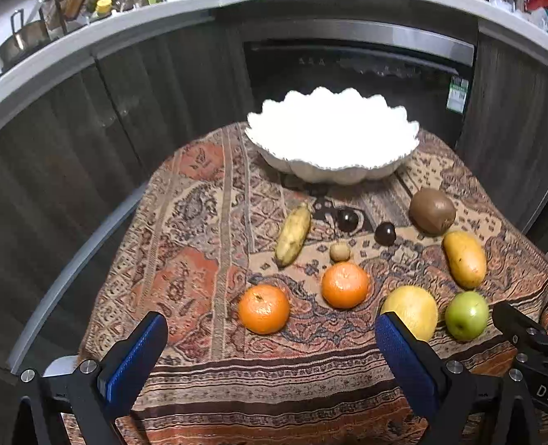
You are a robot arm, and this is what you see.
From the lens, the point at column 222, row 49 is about 23 in away.
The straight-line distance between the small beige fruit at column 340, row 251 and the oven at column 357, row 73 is 19 in.
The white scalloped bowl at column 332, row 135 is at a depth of 18 in.
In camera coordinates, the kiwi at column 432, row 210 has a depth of 10 in.
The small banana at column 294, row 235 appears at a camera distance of 11 in.
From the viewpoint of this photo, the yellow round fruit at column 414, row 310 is 7 in away.
